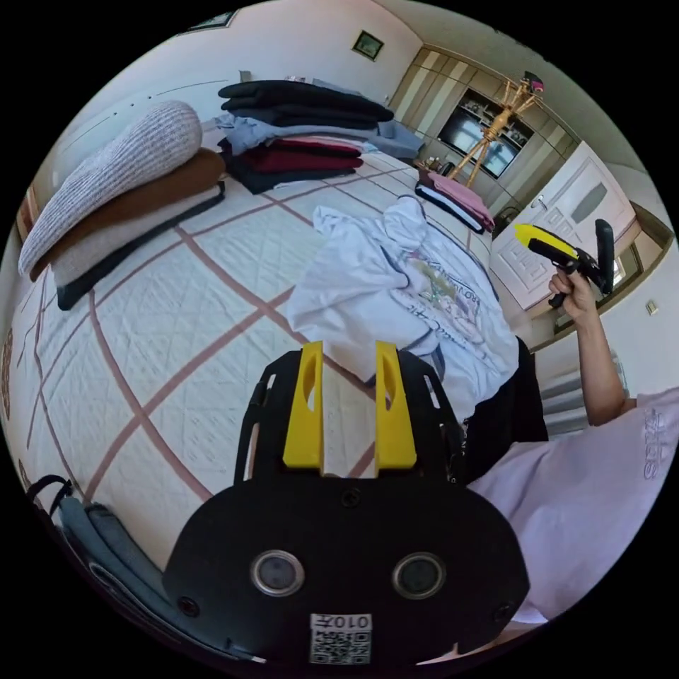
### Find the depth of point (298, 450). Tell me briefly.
From the viewpoint of this photo, point (298, 450) is 6.5 cm away.

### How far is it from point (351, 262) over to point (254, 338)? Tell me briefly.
The Euclidean distance from point (351, 262) to point (254, 338) measures 18.6 cm.

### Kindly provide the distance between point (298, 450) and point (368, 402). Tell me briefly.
The direct distance between point (298, 450) and point (368, 402) works out to 15.9 cm.

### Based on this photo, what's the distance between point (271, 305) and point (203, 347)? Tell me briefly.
From point (271, 305) to point (203, 347) it is 9.6 cm.

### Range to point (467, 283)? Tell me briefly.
Point (467, 283) has a depth from the camera of 38.5 cm.

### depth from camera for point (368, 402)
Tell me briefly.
Point (368, 402) lies at roughly 21.5 cm from the camera.

